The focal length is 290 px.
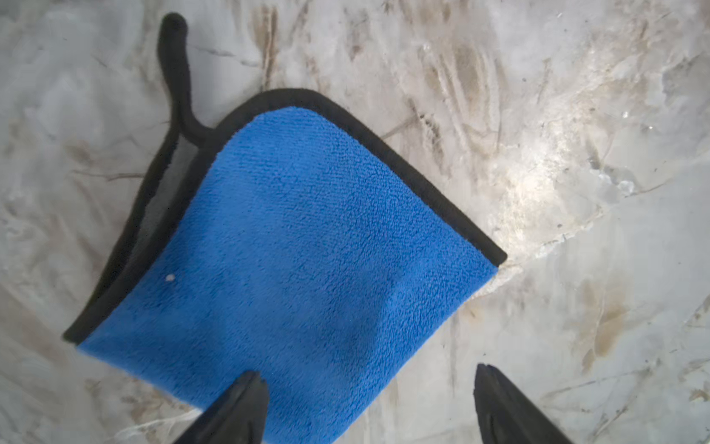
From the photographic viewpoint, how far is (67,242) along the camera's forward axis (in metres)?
0.18

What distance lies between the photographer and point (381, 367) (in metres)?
0.15

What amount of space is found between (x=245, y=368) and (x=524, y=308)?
0.16 m

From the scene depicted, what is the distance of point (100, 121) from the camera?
158 mm

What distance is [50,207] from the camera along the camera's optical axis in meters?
0.17

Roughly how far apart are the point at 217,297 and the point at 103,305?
60mm

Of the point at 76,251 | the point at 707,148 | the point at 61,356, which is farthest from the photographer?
the point at 61,356

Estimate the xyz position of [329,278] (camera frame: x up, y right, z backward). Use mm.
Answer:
(-27, -12, -146)

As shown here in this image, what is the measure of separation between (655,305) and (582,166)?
92 mm

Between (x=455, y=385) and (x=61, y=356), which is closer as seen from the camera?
(x=455, y=385)

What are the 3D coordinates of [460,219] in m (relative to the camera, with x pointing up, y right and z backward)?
(0.001, 0.055, -0.146)

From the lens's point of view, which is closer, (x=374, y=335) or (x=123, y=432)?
(x=374, y=335)

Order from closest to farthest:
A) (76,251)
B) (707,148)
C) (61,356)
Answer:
(707,148) < (76,251) < (61,356)

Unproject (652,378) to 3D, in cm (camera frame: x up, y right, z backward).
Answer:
(-9.0, 18.3, -16.6)

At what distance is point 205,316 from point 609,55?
0.767ft

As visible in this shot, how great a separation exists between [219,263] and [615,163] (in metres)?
0.21

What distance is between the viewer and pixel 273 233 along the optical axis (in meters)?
0.14

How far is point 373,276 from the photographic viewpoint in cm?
14.5

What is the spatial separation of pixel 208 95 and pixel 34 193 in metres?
0.12

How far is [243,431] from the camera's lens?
8.2 centimetres

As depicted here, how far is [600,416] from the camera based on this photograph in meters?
0.18

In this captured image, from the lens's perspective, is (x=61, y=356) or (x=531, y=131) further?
(x=61, y=356)

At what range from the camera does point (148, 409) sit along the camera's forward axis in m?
0.20
